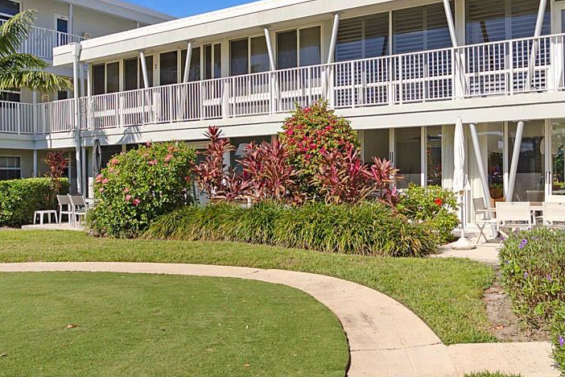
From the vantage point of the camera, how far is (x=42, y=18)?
87.7ft

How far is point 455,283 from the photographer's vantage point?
8.31 m

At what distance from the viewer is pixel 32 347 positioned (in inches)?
243

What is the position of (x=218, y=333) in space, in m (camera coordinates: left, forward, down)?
(0.63, 6.52, 1.51)

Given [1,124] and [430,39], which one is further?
[1,124]

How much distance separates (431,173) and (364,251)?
5.55 metres

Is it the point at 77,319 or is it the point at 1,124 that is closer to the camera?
the point at 77,319

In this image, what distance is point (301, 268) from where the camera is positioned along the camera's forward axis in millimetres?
10143

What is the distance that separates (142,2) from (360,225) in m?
22.4

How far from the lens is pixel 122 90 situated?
2363cm

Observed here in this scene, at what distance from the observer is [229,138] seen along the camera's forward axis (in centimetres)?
1907

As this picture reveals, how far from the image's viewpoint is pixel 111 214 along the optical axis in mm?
15156

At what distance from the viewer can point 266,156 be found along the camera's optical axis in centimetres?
1425

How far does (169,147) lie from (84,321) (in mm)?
8667

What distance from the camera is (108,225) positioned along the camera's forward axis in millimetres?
15204

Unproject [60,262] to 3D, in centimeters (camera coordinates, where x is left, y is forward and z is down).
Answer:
(410, 1217, 139)

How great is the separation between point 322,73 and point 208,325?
10861mm

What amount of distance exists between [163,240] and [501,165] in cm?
830

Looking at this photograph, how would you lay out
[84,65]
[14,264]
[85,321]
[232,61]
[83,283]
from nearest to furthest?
[85,321] < [83,283] < [14,264] < [232,61] < [84,65]

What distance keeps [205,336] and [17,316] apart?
8.17 ft

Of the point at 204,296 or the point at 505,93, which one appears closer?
the point at 204,296

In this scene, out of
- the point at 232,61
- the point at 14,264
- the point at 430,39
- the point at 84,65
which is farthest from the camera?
the point at 84,65

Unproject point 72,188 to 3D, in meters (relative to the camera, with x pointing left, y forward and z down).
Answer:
(7.86, 24.49, -0.03)
